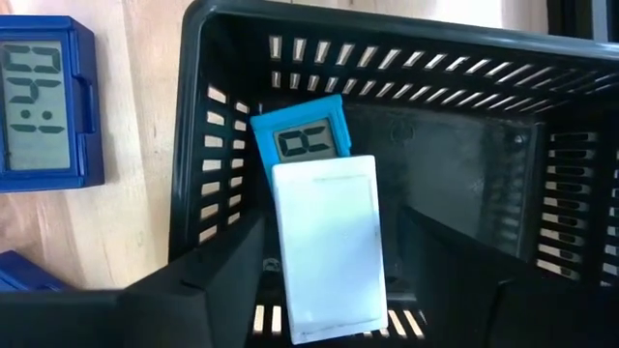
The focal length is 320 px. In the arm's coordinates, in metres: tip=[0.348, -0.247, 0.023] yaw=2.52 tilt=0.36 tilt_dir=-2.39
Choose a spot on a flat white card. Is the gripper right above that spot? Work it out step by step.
Flat white card: at (328, 246)
Spot straight below the gripper: (338, 226)
Error right in the picture ≈ -0.005 m
Error up in the picture ≈ -0.003 m
Picture right, in the arm's axes = (cos(yaw), sin(yaw)) = (cos(2.52), sin(2.52)) = (-0.813, 0.582)
Picture up, in the arm's axes = (-sin(yaw), cos(yaw)) = (-0.582, -0.813)
Move = error right × picture right + error up × picture up = -0.005 × (-0.813, 0.582) + (-0.003) × (-0.582, -0.813) = (0.006, 0.000) m
Target = tip + move = (0.348, -0.247) + (0.006, 0.000) = (0.354, -0.247) m
Length of the move = √(0.006² + 0.000²) = 0.006 m
Lined up (within 0.02 m)? 0.006 < 0.02, so yes
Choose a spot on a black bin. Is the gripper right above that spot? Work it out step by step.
Black bin: at (464, 145)
Spot straight below the gripper: (338, 226)
Error right in the picture ≈ 0.060 m
Error up in the picture ≈ 0.031 m
Picture right, in the arm's axes = (cos(yaw), sin(yaw)) = (cos(2.52), sin(2.52)) = (-0.813, 0.582)
Picture up, in the arm's axes = (-sin(yaw), cos(yaw)) = (-0.582, -0.813)
Move = error right × picture right + error up × picture up = 0.060 × (-0.813, 0.582) + 0.031 × (-0.582, -0.813) = (-0.067, 0.010) m
Target = tip + move = (0.348, -0.247) + (-0.067, 0.010) = (0.281, -0.237) m
Length of the move = √((-0.067)² + 0.010²) = 0.068 m
Lined up (within 0.02 m)? 0.068 ≥ 0.02, so no
